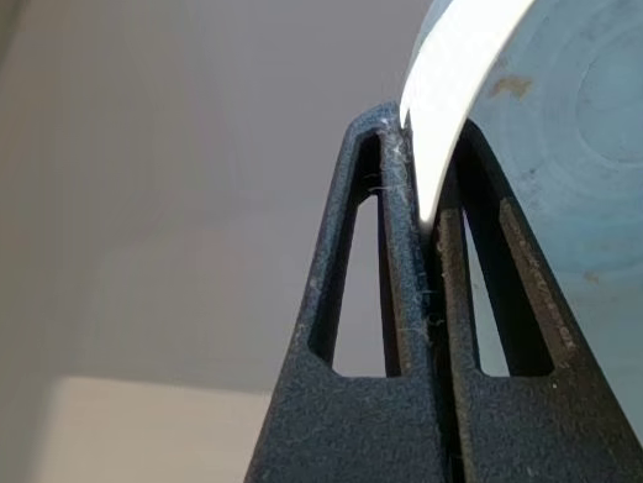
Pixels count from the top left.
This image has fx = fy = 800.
(1) I want the one farther from the camera, the spot at pixel (256, 108) or the spot at pixel (57, 247).
Solution: spot at pixel (256, 108)
(2) Of the spot at pixel (560, 190) and the spot at pixel (98, 429), which one is farther from the camera?
Solution: spot at pixel (98, 429)
(3) Is the distance from the camera to the spot at pixel (64, 131) smaller than the distance from the camera to the spot at pixel (209, 1)?
Solution: yes
